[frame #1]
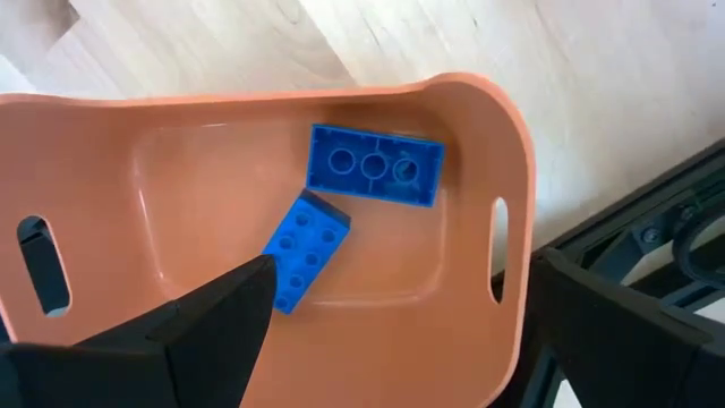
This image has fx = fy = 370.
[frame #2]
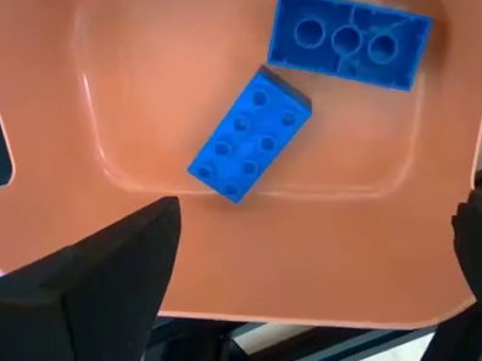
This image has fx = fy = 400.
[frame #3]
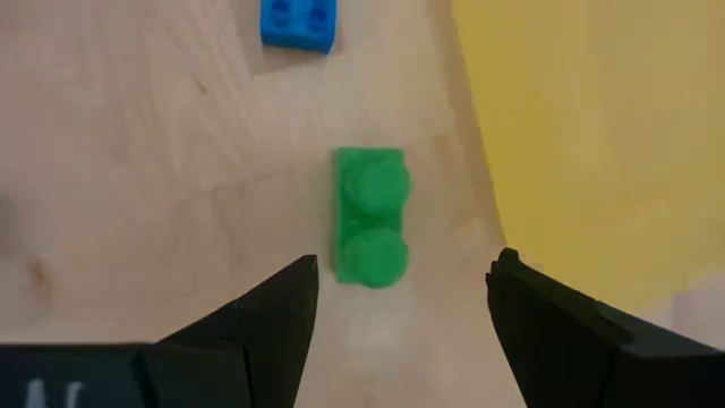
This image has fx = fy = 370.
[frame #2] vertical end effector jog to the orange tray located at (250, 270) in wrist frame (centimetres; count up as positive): -6.1
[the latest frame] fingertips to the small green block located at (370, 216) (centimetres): 5.5
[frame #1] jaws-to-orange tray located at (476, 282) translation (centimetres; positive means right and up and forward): [+4.2, -3.9, +5.5]
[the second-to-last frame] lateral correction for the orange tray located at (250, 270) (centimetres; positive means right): -2.2
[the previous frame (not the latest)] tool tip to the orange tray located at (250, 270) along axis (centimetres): 5.2
